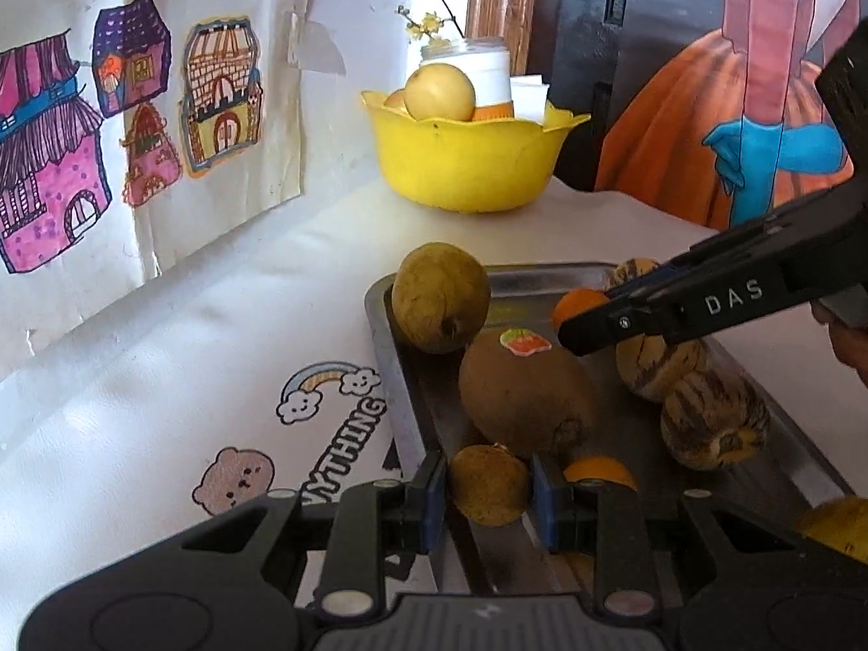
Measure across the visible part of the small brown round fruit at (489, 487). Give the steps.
Physical size ~ 2.5 cm
Edge pixels: (489, 446), (489, 525)
Size in pixels = 525 - 446 = 79 px
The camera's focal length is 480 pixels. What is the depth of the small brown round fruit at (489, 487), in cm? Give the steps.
Depth = focal length * physical size / size in pixels = 480 * 2.5 / 79 = 15.2 cm
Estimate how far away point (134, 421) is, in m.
0.189
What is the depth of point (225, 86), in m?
0.251
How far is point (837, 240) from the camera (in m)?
0.121
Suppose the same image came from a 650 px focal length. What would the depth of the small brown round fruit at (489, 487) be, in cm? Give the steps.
Depth = focal length * physical size / size in pixels = 650 * 2.5 / 79 = 20.6 cm
